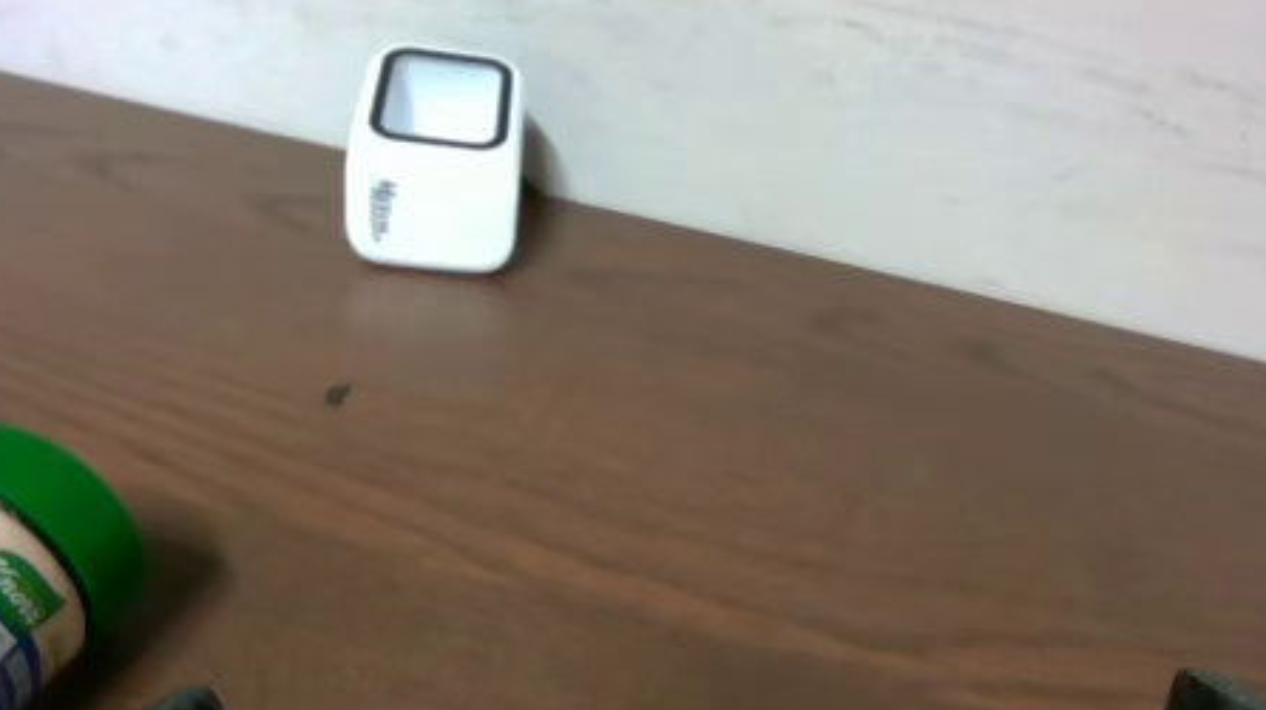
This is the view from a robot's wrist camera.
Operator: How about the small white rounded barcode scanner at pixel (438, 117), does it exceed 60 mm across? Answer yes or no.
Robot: yes
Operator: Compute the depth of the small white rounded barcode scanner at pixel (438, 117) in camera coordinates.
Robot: approx. 49.4 cm
